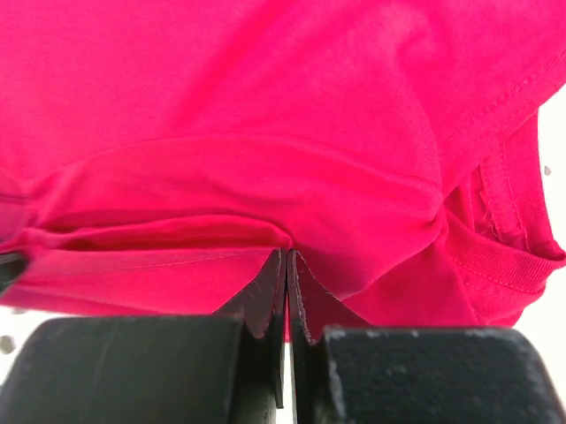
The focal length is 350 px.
Work out how far the surface at 369,115 is from the camera's viewpoint. Give it in cm. -> 13.3 centimetres.
Depth reading at the surface at 201,245? Give it in cm. -> 16.0 centimetres.
Please tell me the depth of the surface at 442,263 as seen from the camera. Give it in cm. -> 15.6 centimetres.
Estimate the distance between the camera and the surface at 428,234. Give it in cm. -> 13.8 centimetres.
Looking at this photo, what's the depth of the surface at 83,208? Give it in cm. -> 16.5 centimetres.
